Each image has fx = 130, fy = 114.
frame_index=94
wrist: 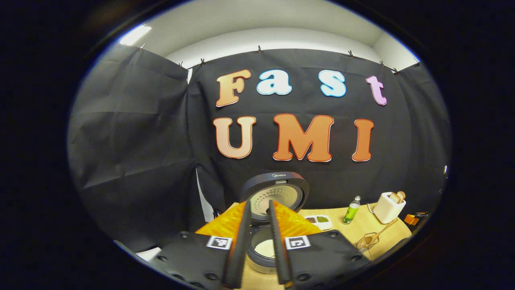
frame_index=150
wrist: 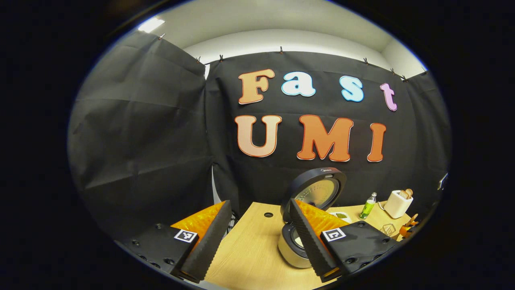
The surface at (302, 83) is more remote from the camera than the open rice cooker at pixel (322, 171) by 428 mm.
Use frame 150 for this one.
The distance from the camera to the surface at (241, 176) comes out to 1002 mm.
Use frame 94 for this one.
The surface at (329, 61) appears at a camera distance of 638 mm.
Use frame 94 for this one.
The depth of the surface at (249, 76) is 814 mm.
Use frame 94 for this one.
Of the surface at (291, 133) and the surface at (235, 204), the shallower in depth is the surface at (291, 133).
